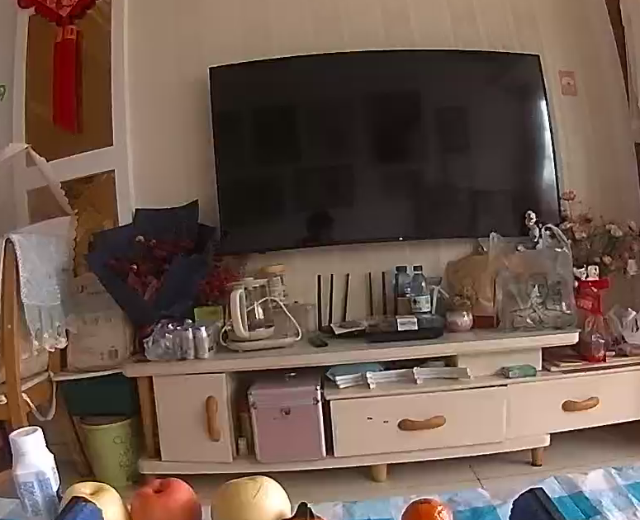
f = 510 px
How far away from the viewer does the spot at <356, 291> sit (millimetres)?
1803 mm.
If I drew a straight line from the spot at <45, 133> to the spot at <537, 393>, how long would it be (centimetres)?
206 cm.
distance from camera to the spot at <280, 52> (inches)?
71 in.
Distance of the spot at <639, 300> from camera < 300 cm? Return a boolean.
True
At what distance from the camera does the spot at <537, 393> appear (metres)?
1.45 m.
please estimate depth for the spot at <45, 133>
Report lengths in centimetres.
181 cm.
